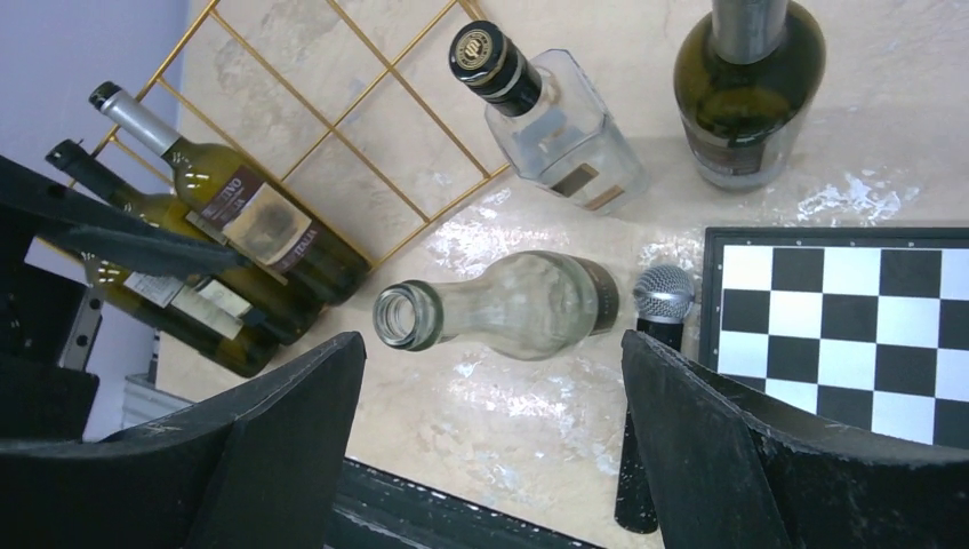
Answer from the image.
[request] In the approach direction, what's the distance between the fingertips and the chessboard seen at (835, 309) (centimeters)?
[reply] roughly 16.1 centimeters
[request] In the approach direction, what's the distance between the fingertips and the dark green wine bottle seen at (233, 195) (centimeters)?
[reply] roughly 30.5 centimeters
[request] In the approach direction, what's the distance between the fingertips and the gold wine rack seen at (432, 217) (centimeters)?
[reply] roughly 34.6 centimeters
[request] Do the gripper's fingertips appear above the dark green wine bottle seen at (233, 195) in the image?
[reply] no
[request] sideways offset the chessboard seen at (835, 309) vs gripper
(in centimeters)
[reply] 26.6 centimeters right
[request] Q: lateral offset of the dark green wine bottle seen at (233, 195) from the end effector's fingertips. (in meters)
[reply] 0.248 meters left
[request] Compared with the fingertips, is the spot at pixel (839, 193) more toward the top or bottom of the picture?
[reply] top
